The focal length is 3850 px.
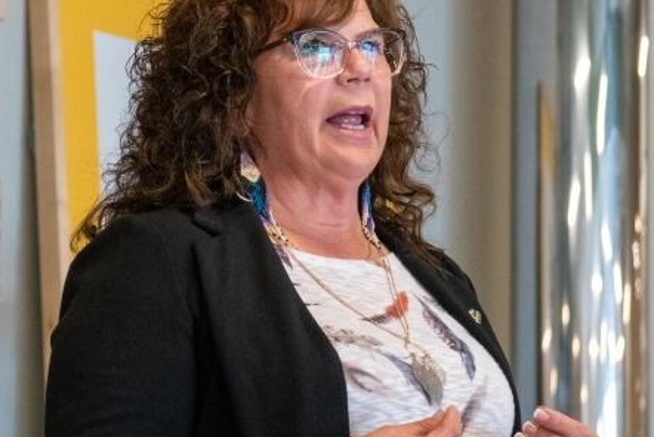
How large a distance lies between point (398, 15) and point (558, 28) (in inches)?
162

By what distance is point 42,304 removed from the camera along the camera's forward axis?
20.8ft

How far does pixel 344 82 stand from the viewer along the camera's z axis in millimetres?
3765

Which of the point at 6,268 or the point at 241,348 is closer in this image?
the point at 241,348

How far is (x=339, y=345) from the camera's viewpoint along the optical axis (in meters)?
3.50

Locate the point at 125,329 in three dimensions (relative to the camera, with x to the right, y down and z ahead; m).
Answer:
(-0.17, 0.10, 3.32)

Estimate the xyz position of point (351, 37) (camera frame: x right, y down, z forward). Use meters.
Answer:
(0.02, -0.18, 3.78)

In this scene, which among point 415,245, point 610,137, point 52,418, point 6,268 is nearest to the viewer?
point 52,418

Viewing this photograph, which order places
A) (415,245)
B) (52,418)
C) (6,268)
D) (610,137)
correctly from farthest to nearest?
(610,137)
(6,268)
(415,245)
(52,418)

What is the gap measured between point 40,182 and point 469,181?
2.44 metres

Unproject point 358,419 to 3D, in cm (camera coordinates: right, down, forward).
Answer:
(3, 18, 344)

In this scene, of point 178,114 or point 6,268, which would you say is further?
point 6,268

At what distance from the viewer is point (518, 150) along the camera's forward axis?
8.18 meters

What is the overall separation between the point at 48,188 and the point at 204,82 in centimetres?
261

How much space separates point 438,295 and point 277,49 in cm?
31

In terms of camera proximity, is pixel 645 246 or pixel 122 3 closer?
pixel 122 3

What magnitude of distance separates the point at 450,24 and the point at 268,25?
4.90 meters

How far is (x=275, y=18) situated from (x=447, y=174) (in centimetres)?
483

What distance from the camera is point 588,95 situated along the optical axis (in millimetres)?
7995

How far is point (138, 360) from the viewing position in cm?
330

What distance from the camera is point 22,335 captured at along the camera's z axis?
6351 millimetres

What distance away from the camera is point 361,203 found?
13.1 ft

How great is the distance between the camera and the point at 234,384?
3334 mm
